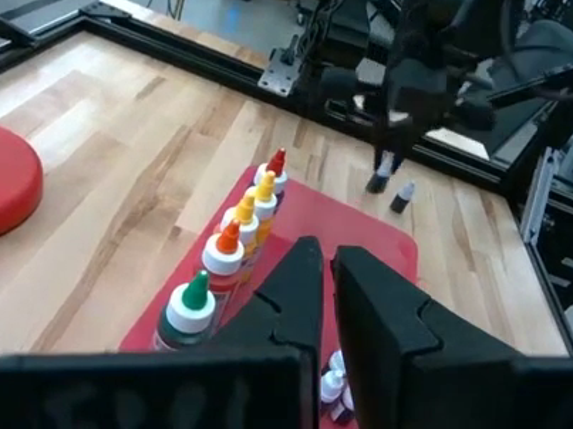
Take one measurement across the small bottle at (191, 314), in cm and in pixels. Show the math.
True span: about 2.7 cm
Edges: (167, 306), (211, 321)
Span in pixels = sqrt((211 - 167)^2 + (321 - 306)^2) = 46 px
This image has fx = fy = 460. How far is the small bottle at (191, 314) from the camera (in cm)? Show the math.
Distance = focal length * true span / span in pixels = 460 * 2.7 / 46 = 27.0 cm
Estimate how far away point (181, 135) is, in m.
0.575
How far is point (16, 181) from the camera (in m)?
0.389
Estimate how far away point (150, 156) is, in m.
0.521
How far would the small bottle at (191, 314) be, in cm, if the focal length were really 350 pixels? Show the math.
Distance = focal length * true span / span in pixels = 350 * 2.7 / 46 = 20.5 cm
